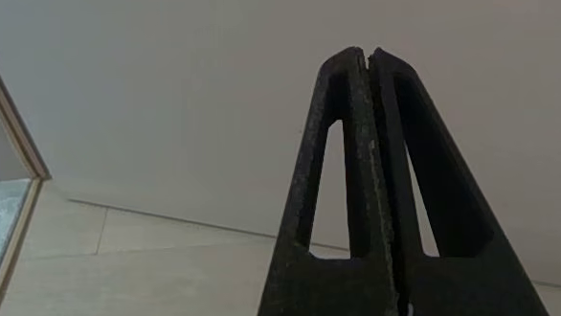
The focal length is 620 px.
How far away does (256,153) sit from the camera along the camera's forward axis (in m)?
0.85

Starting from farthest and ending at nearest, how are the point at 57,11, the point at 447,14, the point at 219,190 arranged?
1. the point at 219,190
2. the point at 57,11
3. the point at 447,14

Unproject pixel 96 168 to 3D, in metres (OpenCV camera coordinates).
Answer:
(-0.286, 0.013, 0.987)

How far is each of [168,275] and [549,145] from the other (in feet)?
1.88

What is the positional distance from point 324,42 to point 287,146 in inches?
6.91

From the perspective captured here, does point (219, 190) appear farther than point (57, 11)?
Yes

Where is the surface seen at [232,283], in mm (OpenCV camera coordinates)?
(-70, 182, 940)

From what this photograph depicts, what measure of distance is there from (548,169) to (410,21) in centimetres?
25.4

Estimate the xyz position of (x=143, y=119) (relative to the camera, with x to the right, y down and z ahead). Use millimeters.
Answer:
(-188, -55, 864)

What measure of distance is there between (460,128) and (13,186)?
29.86 inches

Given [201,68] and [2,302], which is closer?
[201,68]

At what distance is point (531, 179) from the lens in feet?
2.43

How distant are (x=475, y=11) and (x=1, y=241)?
0.80 metres

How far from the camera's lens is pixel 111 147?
0.93 meters

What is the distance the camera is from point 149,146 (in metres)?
0.91

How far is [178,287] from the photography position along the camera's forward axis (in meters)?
0.94

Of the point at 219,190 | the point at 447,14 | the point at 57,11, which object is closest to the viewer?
the point at 447,14

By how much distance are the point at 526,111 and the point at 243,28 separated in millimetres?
327

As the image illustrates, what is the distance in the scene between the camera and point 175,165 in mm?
920

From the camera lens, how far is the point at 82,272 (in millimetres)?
977

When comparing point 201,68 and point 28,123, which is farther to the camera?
point 28,123

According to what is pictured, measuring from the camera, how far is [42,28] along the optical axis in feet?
2.60

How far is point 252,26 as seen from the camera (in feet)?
2.27
